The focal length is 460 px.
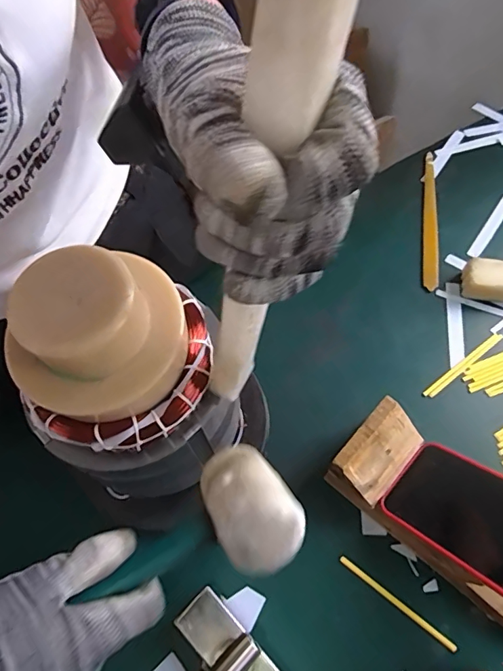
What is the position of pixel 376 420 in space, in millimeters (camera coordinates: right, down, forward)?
(109, 74, 398)

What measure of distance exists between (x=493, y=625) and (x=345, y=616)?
0.399ft

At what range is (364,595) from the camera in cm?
39.7

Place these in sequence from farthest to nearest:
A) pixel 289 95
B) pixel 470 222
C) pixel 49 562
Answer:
pixel 470 222, pixel 49 562, pixel 289 95

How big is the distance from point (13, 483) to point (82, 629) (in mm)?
348

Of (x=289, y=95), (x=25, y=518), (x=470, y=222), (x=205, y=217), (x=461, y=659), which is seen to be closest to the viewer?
(x=289, y=95)

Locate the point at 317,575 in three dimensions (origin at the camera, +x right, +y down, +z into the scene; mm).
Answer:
(59, 212, 406)

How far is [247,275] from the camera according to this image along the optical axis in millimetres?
184

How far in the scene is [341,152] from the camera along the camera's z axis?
139mm

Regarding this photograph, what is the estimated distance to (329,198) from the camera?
0.481 ft

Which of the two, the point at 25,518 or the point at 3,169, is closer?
the point at 3,169

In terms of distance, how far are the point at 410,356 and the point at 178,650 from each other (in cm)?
35.3

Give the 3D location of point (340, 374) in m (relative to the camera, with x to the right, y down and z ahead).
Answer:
(0.097, 0.042, 0.497)

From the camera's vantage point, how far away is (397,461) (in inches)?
15.98

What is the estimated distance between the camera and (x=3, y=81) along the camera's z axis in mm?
181

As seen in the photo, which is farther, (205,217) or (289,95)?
(205,217)

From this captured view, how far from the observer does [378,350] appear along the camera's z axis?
503 millimetres

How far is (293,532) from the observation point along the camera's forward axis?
25.4 centimetres

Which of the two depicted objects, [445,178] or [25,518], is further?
[445,178]

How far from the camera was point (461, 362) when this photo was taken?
1.584 feet

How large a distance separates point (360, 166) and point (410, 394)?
377 mm

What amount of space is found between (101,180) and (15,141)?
0.426 feet

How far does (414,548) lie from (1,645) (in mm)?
320
